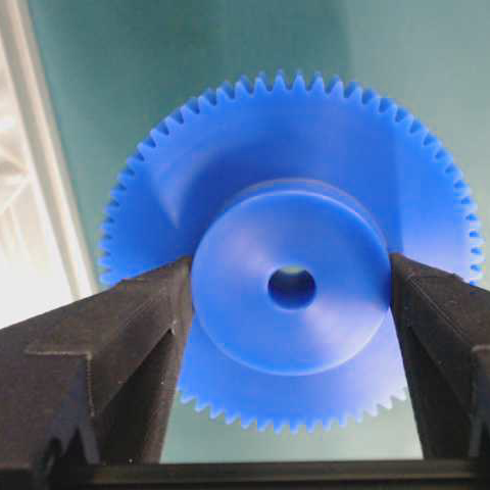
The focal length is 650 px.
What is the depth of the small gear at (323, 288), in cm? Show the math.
Real span ≈ 9.4 cm
Edges: (197, 98), (395, 396)
Span in the image = √((395 - 197)² + (396 - 98)²) = 358 px
Depth = focal length · real span / span in the image = 650 · 9.4 / 358 = 17.1 cm
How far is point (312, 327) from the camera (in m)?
0.16
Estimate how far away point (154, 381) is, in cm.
13.5
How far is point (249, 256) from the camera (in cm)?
15.2
